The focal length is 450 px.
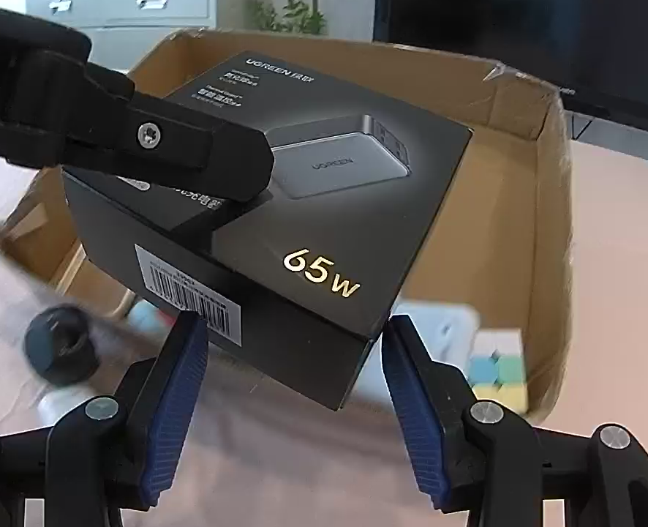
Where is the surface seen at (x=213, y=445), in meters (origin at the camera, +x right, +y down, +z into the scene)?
(-0.069, 0.119, 0.270)

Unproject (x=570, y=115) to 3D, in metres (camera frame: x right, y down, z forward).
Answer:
(0.739, -0.411, 1.145)

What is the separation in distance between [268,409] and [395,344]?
8.42 inches

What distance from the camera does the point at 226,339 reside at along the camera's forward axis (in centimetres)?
12.5

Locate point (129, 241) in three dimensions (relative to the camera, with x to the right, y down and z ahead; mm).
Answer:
(-53, -5, 117)

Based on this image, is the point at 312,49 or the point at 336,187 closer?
the point at 336,187

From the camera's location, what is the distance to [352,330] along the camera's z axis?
0.319 ft

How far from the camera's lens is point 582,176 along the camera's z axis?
2.204 feet

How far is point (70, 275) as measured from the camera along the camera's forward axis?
1.158ft

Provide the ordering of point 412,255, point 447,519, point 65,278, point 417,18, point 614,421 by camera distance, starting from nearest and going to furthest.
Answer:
point 412,255, point 447,519, point 614,421, point 65,278, point 417,18

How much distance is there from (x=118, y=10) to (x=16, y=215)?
1108 mm

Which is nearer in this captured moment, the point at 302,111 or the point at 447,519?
the point at 302,111

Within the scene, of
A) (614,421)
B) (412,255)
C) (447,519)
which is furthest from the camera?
(614,421)

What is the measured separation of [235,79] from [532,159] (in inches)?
15.06

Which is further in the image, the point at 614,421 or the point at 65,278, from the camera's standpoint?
the point at 65,278

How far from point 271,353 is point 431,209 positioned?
5.8cm

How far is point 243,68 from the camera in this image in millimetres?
153

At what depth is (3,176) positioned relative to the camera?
0.517 m

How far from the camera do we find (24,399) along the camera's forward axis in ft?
0.878

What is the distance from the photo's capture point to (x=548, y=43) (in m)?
0.970

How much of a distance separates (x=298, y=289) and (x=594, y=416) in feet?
1.040

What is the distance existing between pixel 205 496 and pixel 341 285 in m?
0.206

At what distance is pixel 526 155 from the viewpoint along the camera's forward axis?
17.16 inches
